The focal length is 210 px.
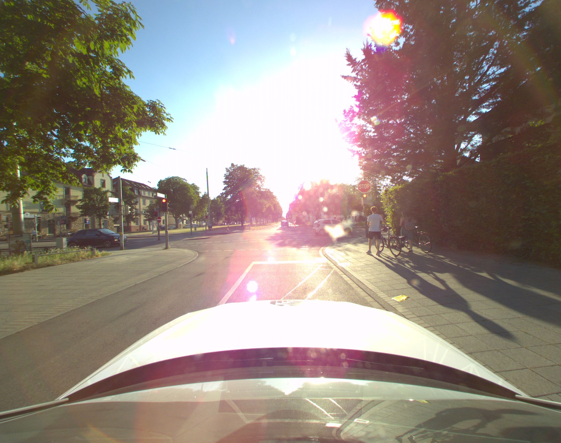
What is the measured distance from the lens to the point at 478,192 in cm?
642

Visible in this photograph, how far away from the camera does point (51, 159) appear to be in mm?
8591

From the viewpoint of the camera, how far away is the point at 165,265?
755 cm

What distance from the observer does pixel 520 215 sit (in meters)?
5.32

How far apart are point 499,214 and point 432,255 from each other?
2.08 m

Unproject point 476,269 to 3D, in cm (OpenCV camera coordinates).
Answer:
(469, 120, 514)

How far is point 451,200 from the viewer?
292 inches

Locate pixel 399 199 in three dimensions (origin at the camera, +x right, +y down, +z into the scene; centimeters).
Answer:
(573, -102, 1047)

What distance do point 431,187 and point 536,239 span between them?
11.7 feet

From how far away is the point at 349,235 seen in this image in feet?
58.7

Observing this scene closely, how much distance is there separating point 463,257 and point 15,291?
11752mm

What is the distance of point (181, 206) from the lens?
61.0 meters

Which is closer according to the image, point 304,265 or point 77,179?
point 304,265

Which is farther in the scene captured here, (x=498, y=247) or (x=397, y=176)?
(x=397, y=176)

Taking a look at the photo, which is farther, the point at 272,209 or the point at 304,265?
the point at 272,209

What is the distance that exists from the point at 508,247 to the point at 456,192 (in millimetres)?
2153

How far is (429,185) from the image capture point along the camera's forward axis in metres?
8.41

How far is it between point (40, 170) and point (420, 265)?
47.0ft

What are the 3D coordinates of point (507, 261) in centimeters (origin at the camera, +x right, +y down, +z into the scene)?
(598, 109, 562)

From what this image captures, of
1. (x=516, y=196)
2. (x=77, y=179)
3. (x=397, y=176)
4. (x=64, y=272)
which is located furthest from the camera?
(x=397, y=176)

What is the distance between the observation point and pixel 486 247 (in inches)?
256

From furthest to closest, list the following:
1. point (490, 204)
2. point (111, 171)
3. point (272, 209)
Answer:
point (272, 209) > point (111, 171) > point (490, 204)

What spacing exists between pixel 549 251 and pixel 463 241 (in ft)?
7.78
